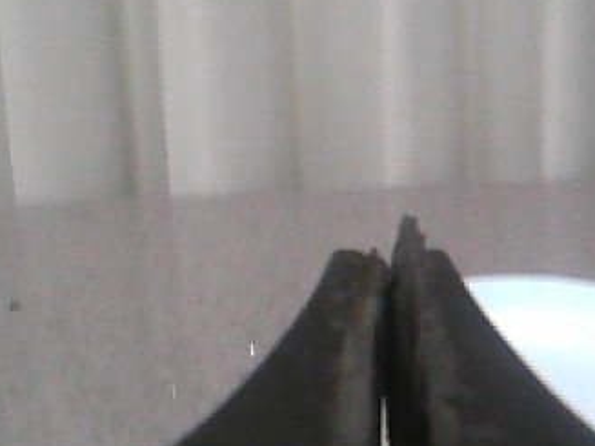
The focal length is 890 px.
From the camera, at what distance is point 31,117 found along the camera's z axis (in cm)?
75.3

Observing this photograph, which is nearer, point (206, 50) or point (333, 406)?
point (333, 406)

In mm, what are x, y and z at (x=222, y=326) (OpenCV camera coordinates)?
(-40, 56, 508)

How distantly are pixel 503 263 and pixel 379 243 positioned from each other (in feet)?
0.303

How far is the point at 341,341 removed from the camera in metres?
0.093

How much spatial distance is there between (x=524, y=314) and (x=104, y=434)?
21.2 cm

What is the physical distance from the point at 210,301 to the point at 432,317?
1.486 ft

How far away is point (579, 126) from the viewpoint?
708 millimetres

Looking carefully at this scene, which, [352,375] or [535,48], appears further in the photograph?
[535,48]

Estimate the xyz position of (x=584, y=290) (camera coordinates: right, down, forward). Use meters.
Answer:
(0.150, 0.036, 0.462)

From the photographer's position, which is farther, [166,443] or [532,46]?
[532,46]

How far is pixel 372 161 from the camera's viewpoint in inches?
29.25

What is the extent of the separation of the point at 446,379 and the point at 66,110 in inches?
27.84

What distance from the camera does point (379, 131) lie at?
0.733 metres

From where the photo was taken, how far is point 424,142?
28.65 inches

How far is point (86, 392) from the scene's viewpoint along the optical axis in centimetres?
45.3

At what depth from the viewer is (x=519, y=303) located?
1.545 ft

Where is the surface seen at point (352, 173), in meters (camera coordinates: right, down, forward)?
(0.045, -0.041, 0.750)

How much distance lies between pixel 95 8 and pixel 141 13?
1.40 inches

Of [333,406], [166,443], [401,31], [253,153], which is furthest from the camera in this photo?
[253,153]

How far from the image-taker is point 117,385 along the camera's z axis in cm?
45.6

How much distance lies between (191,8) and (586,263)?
1.197 feet

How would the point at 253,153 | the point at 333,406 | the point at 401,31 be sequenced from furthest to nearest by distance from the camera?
the point at 253,153 → the point at 401,31 → the point at 333,406
